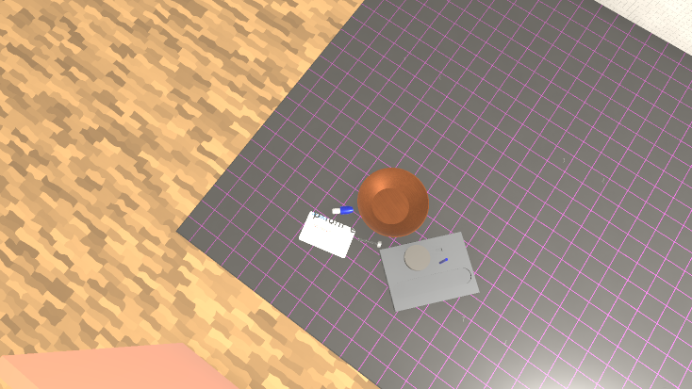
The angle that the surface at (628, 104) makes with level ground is 0°.
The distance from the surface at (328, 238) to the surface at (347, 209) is 0.060 m.
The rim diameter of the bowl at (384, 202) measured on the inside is 0.118 m.
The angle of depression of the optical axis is 75°.
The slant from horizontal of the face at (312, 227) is 0°.
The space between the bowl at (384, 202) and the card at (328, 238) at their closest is 0.031 m.
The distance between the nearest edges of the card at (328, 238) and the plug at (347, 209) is 0.011 m.
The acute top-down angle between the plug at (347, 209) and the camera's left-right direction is 7°.
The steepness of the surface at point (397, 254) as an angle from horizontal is 0°.
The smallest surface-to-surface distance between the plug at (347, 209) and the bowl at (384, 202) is 0.018 m.
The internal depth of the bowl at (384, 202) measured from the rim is 0.032 m.
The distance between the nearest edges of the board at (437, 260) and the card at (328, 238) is 0.049 m.
